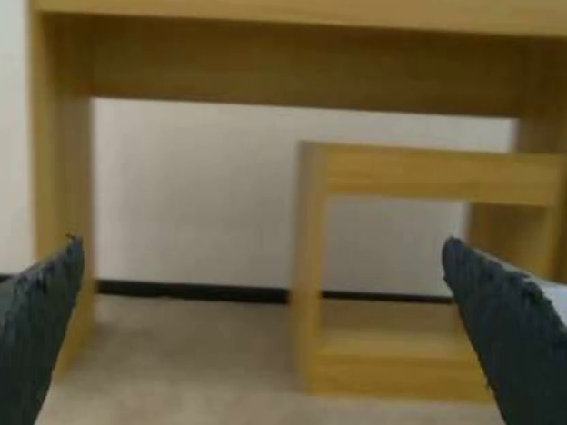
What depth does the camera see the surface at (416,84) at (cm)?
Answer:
129.2cm.
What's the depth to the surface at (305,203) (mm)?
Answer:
1153mm.
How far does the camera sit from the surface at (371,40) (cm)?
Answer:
126.4cm.
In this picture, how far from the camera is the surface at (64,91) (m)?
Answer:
1.005m.
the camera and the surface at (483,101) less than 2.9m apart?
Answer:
Yes.
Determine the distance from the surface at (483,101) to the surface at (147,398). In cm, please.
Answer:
109.1cm.
